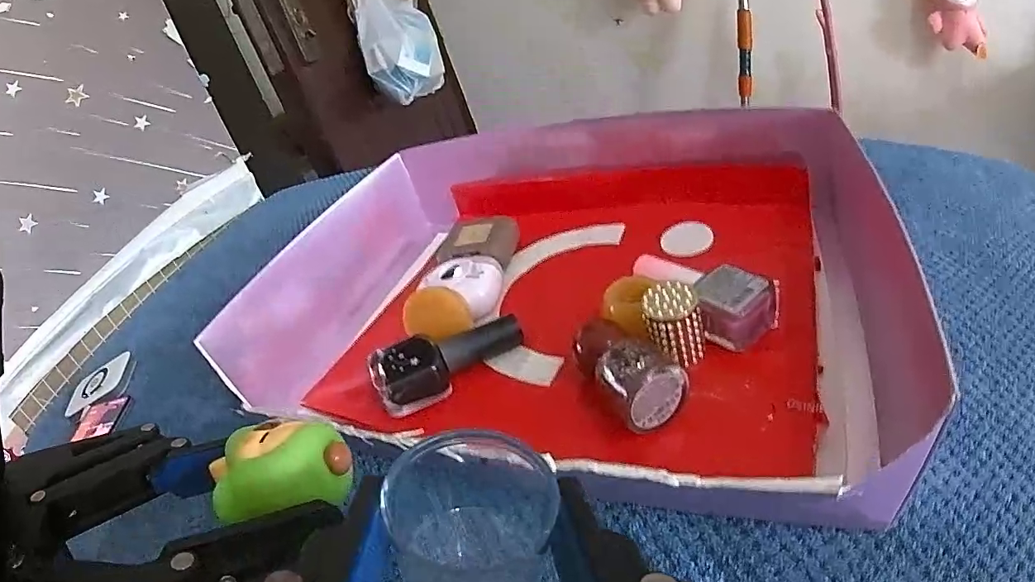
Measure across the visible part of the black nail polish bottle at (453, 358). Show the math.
Real span ≈ 7.8 cm
Edge pixels: (374, 389), (521, 332)
Apparent span = sqrt((521 - 374)^2 + (389 - 332)^2) = 158 px
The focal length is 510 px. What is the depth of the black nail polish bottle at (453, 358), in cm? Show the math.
Depth = focal length * real span / apparent span = 510 * 7.8 / 158 = 25.2 cm
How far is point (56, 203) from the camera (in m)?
0.541
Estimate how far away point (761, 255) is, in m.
0.239
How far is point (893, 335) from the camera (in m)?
0.137
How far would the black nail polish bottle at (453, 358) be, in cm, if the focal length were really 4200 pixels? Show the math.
Depth = focal length * real span / apparent span = 4200 * 7.8 / 158 = 207.3 cm
